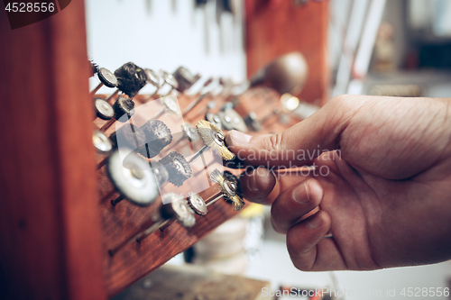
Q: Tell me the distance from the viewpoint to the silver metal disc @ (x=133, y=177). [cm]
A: around 12.1 cm
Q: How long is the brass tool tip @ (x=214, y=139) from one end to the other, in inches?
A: around 0.9 in
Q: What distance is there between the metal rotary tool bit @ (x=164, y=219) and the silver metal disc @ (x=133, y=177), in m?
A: around 0.022 m
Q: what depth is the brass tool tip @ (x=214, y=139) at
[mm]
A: around 149 mm
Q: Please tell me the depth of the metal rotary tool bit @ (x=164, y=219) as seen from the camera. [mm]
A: around 128 mm
